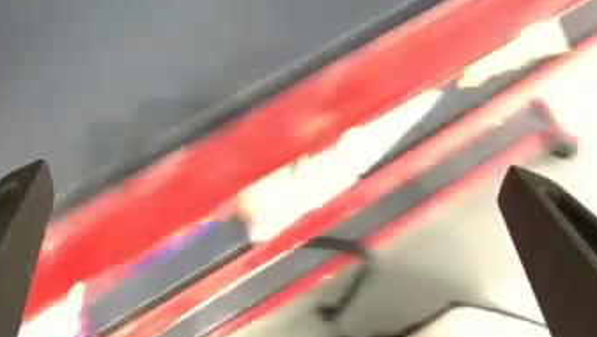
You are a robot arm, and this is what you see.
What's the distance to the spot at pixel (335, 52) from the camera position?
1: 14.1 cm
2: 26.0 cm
2
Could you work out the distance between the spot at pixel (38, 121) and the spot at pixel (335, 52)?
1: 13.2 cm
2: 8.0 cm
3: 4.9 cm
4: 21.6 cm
1
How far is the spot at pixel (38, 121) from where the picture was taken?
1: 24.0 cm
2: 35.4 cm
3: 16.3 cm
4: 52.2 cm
1
